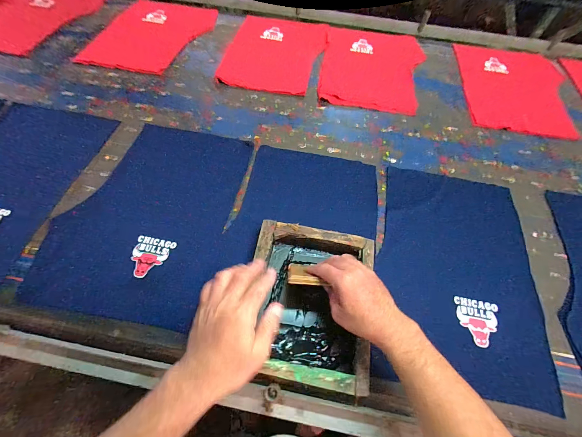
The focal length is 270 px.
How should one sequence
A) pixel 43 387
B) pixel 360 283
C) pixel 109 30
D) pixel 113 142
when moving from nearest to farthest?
1. pixel 360 283
2. pixel 113 142
3. pixel 43 387
4. pixel 109 30

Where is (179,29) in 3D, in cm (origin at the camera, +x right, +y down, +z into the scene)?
(-44.7, -75.8, 107.7)

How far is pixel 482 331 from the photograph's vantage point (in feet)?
1.665

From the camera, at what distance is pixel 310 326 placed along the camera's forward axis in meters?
0.499

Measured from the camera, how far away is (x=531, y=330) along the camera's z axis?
50.9 centimetres

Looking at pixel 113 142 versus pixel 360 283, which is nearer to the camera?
pixel 360 283

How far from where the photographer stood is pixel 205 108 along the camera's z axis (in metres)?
0.774

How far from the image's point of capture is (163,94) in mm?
800

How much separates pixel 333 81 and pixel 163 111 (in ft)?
1.743

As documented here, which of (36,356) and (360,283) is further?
(36,356)

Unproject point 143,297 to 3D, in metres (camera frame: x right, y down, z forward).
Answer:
(-0.286, 0.153, 0.521)

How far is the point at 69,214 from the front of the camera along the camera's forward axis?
577 mm

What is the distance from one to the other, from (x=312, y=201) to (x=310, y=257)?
15.8cm

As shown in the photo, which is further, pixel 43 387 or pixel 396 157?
pixel 43 387

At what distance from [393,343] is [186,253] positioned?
1.383 feet

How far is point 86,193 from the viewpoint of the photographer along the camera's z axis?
2.005 ft

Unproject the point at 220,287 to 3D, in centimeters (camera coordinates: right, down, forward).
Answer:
(-9.5, 9.1, 35.7)

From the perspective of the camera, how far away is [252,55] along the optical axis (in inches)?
36.24

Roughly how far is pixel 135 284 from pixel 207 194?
0.772 feet

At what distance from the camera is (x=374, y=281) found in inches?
15.80

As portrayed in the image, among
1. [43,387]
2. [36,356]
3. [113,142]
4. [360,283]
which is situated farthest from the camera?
[43,387]

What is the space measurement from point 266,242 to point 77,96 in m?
0.745

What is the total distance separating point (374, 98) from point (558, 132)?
53.6cm
